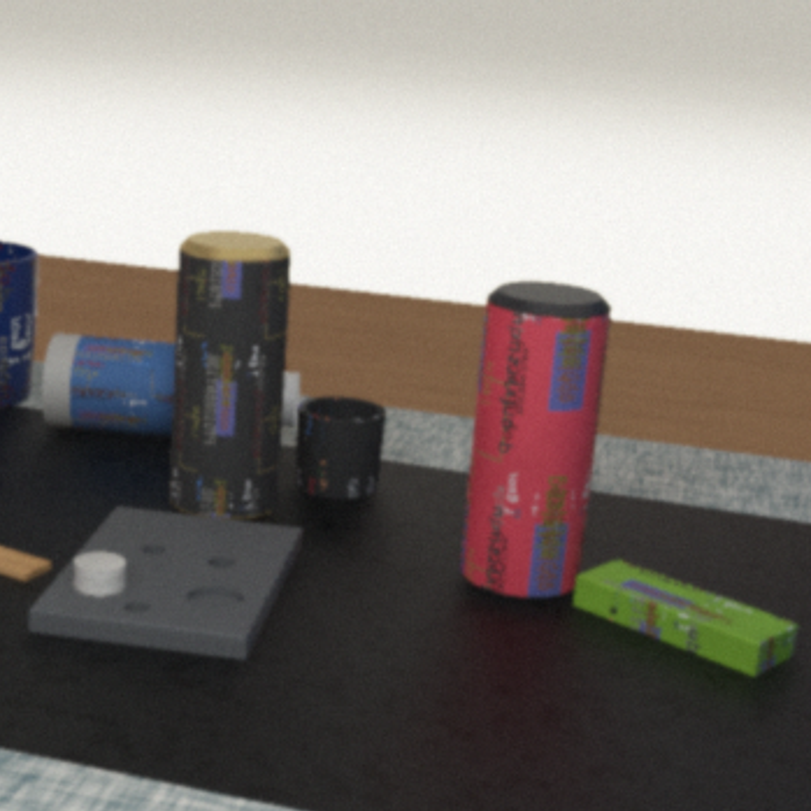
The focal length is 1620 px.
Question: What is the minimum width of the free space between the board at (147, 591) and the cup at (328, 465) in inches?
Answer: 2.8 inches

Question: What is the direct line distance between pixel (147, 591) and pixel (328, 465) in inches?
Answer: 6.7 inches

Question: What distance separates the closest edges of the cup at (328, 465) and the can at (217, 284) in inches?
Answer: 0.9 inches

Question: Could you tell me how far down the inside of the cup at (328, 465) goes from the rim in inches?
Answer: 1.4 inches

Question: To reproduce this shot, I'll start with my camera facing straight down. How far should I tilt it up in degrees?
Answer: 74 deg

